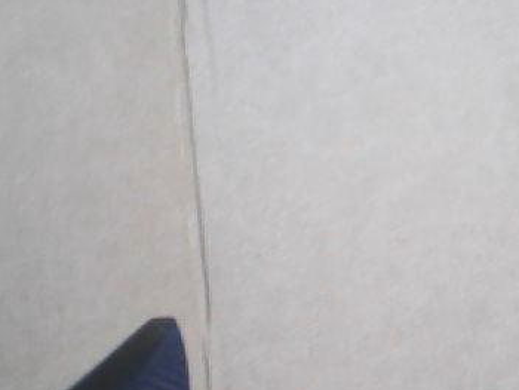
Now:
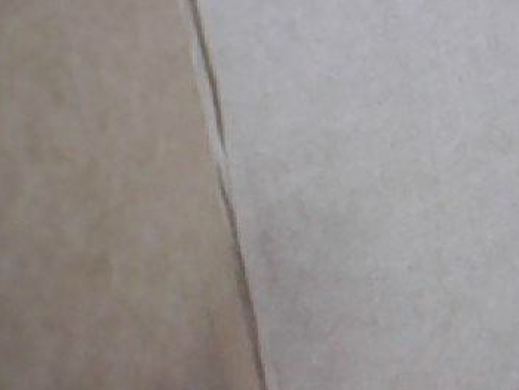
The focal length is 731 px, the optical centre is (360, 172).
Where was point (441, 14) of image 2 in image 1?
[357, 255]
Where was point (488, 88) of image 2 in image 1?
[389, 303]
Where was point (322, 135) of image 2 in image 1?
[275, 329]
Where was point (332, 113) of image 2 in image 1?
[283, 315]
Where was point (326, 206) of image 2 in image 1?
[275, 376]
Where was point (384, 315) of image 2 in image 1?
out of view
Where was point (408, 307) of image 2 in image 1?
out of view
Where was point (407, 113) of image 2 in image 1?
[332, 317]
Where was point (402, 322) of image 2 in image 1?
out of view
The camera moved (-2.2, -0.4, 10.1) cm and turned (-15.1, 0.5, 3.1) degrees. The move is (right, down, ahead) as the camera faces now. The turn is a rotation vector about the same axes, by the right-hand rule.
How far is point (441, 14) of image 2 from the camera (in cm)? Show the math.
In image 1: (357, 255)
Lens distortion: small
With the camera's turn undone = (357, 255) rotated by (15.1, -0.5, -3.1) degrees = (350, 61)
Disparity in x = 350 - 441 = -91 px
Pixels from centre = 350 - 360 = -10 px
Depth = (focal length * move right - pixels from centre * move ahead) / disparity = (731 * (-2.2) - (-10) * 10.1) / (-91) = (-1608.2 - (-101)) / (-91) = -1507.2 / (-91) = 16.6 cm
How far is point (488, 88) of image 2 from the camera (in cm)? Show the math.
In image 1: (389, 303)
Lens distortion: small
With the camera's turn undone = (389, 303) rotated by (15.1, -0.5, -3.1) degrees = (384, 107)
Disparity in x = 384 - 488 = -104 px
Pixels from centre = 384 - 360 = 24 px
Depth = (focal length * move right - pixels from centre * move ahead) / disparity = (731 * (-2.2) - 24 * 10.1) / (-104) = (-1608.2 - 242.4) / (-104) = -1850.6 / (-104) = 17.8 cm
